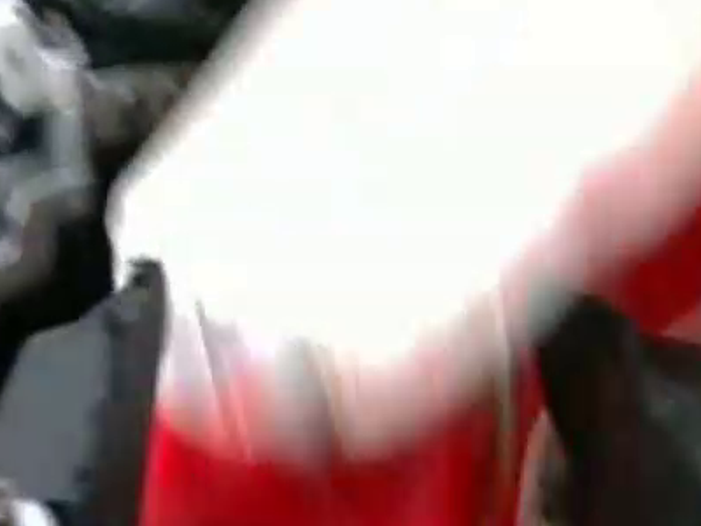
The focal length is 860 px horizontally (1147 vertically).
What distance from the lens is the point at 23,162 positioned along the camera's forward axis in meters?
0.20

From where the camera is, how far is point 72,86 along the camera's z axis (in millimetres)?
200

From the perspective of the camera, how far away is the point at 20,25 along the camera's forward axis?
19.3 centimetres

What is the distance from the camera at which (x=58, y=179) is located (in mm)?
202

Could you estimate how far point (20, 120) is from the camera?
198 mm
